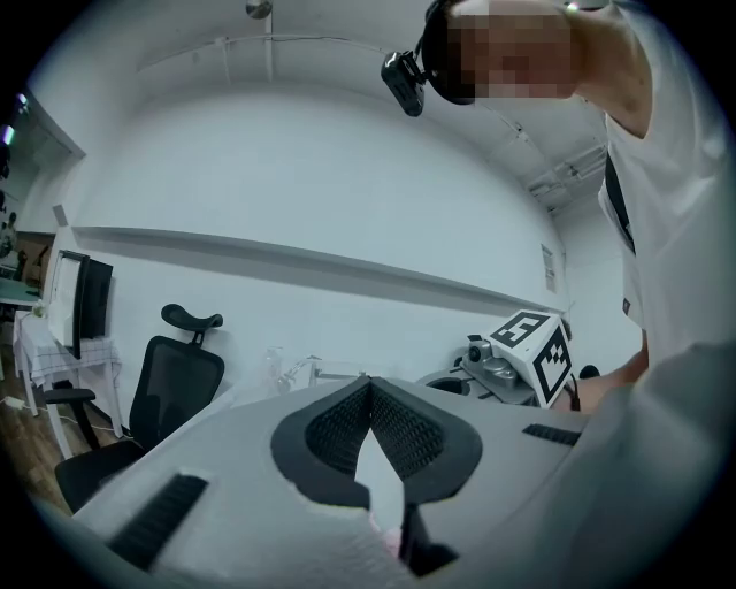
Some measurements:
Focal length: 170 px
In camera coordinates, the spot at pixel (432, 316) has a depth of one thousand one hundred twenty millimetres.
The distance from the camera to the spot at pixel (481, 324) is one thousand two hundred forty-seven millimetres.
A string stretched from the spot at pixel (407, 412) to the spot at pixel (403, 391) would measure twenty millimetres.
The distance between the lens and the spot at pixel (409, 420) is sixty-eight millimetres.
